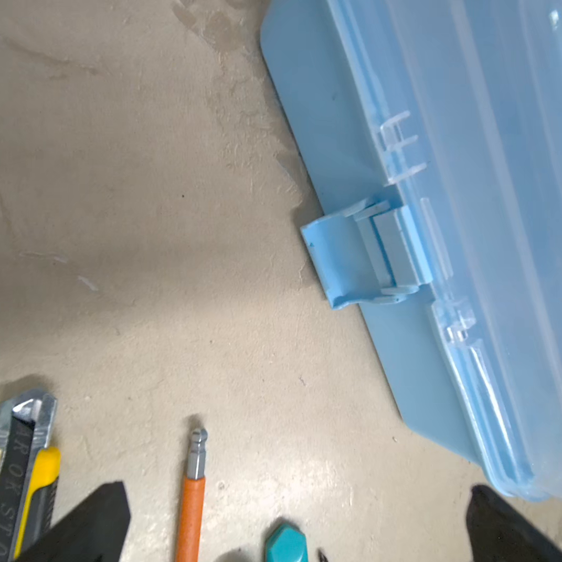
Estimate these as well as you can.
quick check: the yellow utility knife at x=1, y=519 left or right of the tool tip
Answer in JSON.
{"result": "left"}

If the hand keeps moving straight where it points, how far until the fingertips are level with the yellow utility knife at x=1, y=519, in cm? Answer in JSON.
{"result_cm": 2.7}

